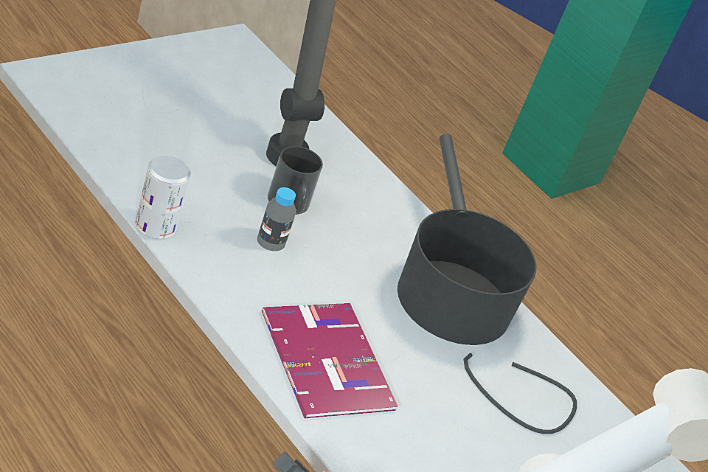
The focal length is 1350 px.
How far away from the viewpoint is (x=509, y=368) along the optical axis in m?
2.12

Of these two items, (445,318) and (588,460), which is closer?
(588,460)

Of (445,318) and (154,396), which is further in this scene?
(154,396)

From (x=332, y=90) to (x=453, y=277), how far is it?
170.5 cm

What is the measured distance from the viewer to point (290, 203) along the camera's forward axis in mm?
2124

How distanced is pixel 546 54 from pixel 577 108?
0.562ft

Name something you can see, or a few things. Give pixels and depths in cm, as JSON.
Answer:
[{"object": "pot", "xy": [469, 263], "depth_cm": 226.8}, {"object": "can", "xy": [162, 197], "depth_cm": 205.7}]

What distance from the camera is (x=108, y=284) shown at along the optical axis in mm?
3013

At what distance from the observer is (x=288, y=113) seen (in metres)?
2.27

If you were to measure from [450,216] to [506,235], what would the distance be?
97 mm

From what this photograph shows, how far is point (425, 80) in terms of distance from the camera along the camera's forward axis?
4.04 meters

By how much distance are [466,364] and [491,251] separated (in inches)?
9.31

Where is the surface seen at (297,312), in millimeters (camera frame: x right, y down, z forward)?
(-87, 117, 2065)

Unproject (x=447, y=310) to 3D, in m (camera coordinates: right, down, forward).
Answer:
(0.145, 0.115, 2.089)

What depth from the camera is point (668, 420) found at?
165.2 cm

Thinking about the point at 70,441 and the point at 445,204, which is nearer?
the point at 70,441

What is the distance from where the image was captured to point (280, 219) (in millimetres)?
2129

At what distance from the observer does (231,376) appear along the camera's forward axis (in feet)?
9.53
